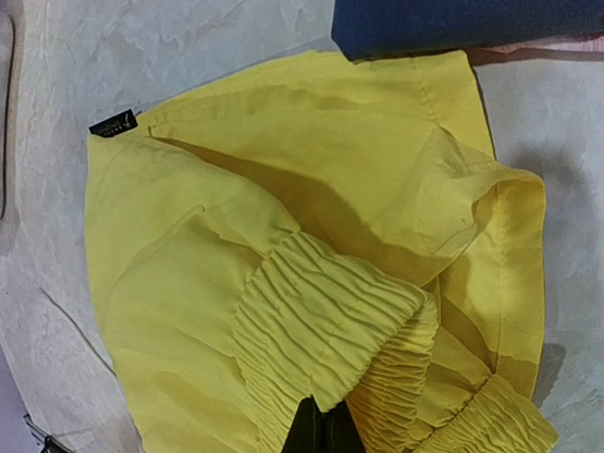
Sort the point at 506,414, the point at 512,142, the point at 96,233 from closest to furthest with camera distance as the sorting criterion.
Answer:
1. the point at 506,414
2. the point at 512,142
3. the point at 96,233

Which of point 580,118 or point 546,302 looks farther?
point 546,302

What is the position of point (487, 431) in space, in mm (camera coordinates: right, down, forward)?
(76, 86, 124)

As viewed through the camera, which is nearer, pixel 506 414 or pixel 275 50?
pixel 506 414

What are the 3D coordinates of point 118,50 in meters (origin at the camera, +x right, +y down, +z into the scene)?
(-0.147, -0.138, 0.248)

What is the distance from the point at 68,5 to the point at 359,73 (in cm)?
32.1

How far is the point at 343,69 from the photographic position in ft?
0.55

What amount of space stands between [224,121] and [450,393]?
0.18 metres

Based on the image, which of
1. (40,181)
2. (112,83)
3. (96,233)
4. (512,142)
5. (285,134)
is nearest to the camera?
(512,142)

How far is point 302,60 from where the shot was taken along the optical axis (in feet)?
0.58

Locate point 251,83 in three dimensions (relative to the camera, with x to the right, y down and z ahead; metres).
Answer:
(-0.028, -0.079, 0.194)

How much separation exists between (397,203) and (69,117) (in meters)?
0.30

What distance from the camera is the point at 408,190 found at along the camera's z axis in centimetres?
15.3

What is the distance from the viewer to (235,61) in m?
0.20

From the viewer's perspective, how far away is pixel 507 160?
15.3 cm

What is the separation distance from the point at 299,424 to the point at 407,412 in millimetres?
47

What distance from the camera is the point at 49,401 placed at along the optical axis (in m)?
0.46

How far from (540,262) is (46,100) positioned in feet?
1.42

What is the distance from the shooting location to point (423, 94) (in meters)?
0.15

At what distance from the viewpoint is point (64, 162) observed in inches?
11.88

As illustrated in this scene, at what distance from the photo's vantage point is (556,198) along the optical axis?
0.475 ft

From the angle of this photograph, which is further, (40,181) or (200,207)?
(40,181)

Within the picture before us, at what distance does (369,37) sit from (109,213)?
0.578ft
